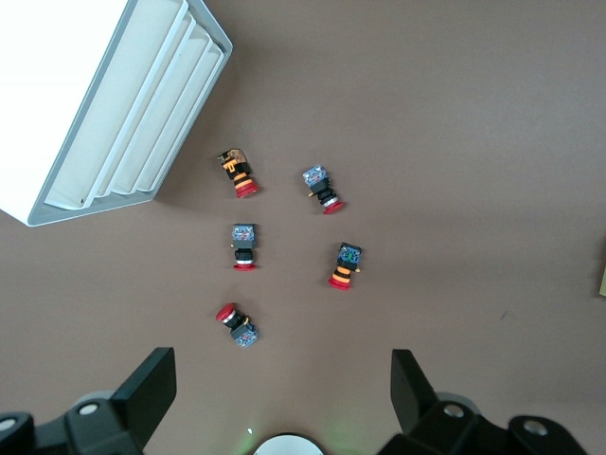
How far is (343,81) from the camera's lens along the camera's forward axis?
1.935ft

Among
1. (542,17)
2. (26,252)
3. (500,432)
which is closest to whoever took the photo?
(500,432)

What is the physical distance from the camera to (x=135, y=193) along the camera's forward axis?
56.4 centimetres

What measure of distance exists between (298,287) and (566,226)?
0.473 meters

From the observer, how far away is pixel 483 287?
2.117 feet

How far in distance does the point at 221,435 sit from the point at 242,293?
11.64 inches

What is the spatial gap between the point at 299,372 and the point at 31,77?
0.583 metres

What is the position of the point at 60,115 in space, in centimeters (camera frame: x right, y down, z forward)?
(-22.0, -10.4, 32.5)

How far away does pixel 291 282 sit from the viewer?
650 millimetres

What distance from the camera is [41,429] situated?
0.105 m

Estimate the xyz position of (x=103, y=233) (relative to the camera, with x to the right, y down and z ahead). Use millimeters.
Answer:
(-356, 4, 642)

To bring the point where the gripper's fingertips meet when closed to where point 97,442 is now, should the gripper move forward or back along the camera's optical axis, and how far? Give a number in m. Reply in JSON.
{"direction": "back", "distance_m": 0.074}

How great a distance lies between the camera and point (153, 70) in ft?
1.307

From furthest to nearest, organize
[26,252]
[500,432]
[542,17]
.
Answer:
[26,252]
[542,17]
[500,432]

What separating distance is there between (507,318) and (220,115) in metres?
0.615

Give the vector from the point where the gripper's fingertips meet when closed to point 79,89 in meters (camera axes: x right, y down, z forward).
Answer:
(-0.190, -0.187, 0.156)

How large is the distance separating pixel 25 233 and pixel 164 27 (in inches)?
19.27

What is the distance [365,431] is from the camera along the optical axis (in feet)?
2.298

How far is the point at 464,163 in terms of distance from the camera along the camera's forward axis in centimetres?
60.8

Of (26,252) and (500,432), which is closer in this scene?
(500,432)

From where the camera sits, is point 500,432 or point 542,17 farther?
point 542,17

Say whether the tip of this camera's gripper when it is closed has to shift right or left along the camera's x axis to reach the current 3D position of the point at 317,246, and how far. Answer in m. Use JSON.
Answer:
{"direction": "right", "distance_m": 0.031}

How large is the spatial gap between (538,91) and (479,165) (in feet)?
0.477

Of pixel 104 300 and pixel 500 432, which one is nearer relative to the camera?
pixel 500 432

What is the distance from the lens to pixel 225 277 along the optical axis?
651 millimetres

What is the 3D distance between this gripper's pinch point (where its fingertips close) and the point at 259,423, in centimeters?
62.4

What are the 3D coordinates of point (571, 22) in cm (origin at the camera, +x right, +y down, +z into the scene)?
(41.3, -32.5, 56.8)
